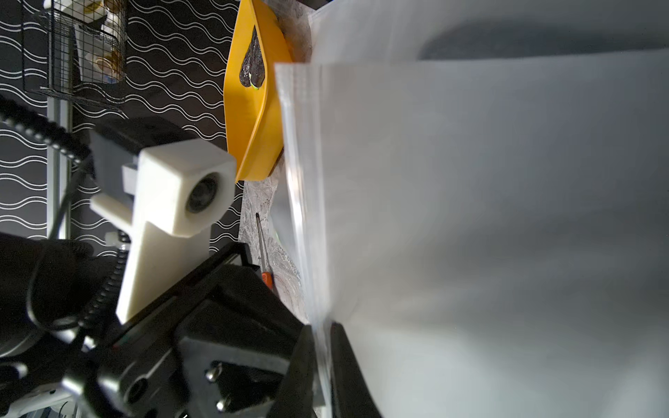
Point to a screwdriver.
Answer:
[266, 278]

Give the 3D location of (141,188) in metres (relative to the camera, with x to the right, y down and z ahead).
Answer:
(-0.071, -0.006, 0.091)

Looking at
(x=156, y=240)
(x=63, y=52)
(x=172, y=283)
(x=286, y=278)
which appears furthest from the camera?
(x=63, y=52)

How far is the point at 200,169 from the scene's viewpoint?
0.090m

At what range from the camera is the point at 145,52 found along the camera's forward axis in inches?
21.79

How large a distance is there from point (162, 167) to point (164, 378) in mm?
92

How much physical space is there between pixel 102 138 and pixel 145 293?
0.068 metres

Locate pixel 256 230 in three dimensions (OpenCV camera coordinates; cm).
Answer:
(-16.2, 5.7, 55.8)

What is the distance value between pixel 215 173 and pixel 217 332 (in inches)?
2.72

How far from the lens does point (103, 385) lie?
9.6 centimetres

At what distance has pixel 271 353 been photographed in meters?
0.106

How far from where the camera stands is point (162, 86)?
22.81 inches

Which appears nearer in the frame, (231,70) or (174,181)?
(174,181)

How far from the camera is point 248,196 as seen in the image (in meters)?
0.617

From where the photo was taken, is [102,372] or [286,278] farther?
[286,278]

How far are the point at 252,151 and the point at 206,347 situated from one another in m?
0.345

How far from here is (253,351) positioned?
10.5 centimetres

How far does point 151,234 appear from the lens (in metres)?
0.102
